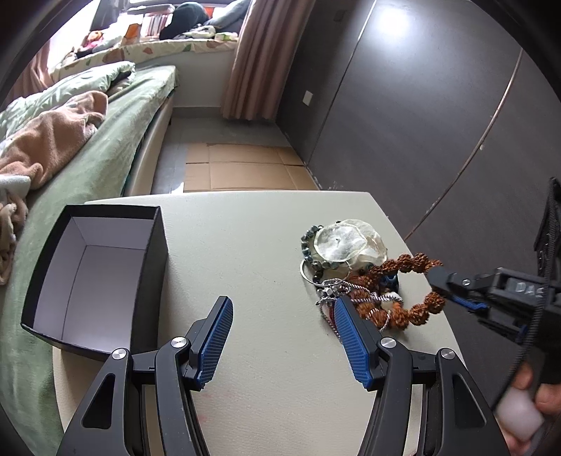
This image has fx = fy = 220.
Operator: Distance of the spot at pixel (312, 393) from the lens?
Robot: about 6 in
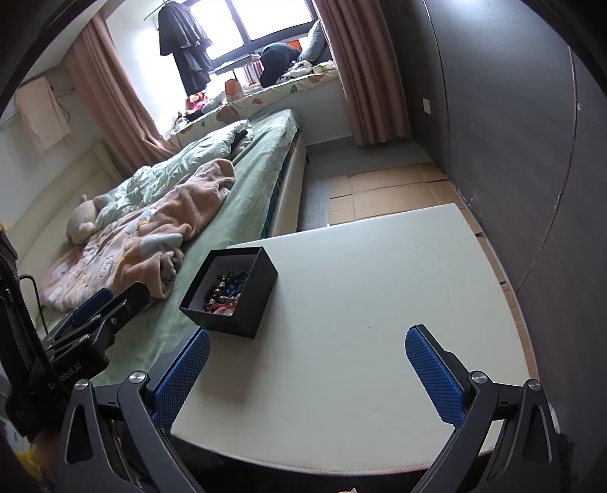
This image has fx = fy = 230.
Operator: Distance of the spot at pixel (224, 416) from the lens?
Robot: about 9 in
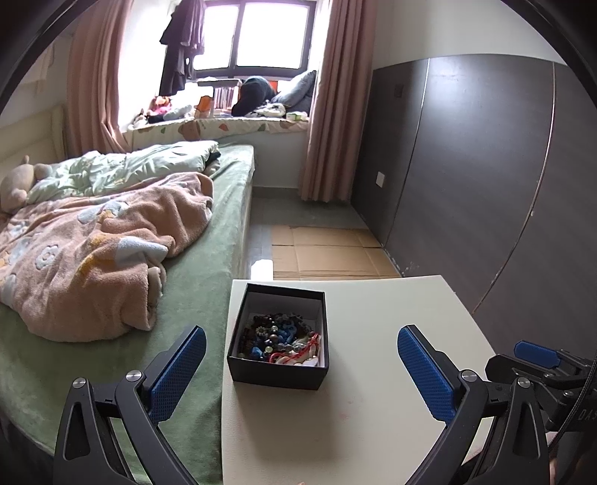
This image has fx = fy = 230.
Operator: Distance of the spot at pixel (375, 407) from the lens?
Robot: about 9 in
